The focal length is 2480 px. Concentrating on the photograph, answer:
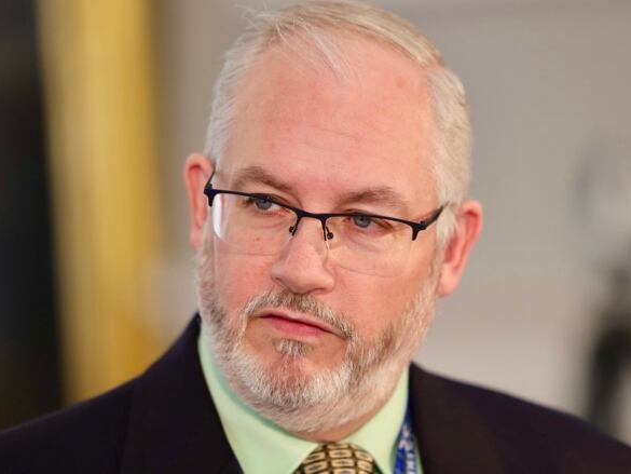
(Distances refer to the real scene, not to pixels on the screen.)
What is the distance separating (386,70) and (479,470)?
829 millimetres

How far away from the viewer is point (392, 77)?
4633mm

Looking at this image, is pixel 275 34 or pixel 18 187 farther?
pixel 18 187

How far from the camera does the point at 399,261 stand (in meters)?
4.61

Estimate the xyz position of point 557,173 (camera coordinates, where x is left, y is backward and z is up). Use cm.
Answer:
(-108, -1108, 28)

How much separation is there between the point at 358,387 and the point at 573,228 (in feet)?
21.8

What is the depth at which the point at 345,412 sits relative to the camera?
4.57m

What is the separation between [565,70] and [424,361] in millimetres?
1525

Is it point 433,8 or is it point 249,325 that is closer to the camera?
point 249,325

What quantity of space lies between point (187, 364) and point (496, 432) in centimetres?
78

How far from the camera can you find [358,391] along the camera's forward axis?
454 cm

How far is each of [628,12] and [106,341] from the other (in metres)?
2.74

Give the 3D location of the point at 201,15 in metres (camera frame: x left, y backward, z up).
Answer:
(0.53, -11.45, 1.02)

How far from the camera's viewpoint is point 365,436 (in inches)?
186

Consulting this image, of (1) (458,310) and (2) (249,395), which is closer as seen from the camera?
(2) (249,395)

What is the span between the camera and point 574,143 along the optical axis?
36.0 feet

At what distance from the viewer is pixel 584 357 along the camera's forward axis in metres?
11.0

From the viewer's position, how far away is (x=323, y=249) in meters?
4.33

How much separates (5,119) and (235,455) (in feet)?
20.7

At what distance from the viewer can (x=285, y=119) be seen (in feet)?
14.6

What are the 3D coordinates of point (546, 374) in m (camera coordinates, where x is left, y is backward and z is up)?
(-1.04, -11.15, -0.62)
